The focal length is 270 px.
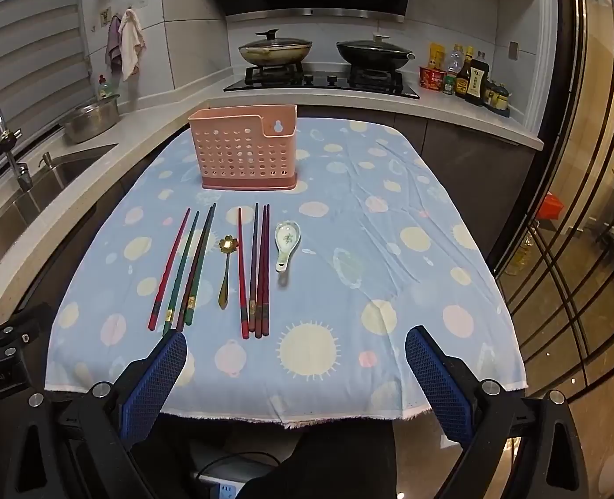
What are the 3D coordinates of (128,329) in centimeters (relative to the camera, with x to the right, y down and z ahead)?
(-22.6, 10.0, 28.3)

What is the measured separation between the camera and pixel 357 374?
259 millimetres

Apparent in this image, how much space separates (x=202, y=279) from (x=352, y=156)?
42.8cm

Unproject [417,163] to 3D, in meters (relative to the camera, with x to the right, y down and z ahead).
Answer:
(0.264, -0.205, 0.590)

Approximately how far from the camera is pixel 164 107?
2.743ft

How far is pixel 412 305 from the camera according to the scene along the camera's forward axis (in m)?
0.318

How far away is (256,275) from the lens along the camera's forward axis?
0.348 meters

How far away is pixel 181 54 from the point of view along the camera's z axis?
0.801 meters

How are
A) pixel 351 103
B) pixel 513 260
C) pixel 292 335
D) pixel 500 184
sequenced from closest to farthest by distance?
pixel 292 335 < pixel 351 103 < pixel 500 184 < pixel 513 260

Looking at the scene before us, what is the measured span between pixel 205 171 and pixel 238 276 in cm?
24.6

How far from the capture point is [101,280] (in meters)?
0.335

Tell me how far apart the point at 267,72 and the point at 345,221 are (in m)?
0.971

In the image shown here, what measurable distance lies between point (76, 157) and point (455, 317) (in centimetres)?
107.0

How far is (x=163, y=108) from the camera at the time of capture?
827 millimetres

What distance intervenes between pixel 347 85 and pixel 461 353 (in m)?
0.996

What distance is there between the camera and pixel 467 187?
95.6 cm

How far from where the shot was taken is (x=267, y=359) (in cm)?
26.9

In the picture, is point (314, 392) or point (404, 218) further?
point (404, 218)

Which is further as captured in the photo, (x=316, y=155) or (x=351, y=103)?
(x=351, y=103)

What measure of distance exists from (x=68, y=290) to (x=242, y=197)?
0.358m

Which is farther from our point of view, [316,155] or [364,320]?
[316,155]

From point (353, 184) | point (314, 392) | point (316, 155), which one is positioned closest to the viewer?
point (314, 392)

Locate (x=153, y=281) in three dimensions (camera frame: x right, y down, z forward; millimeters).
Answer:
(-214, 44, 339)
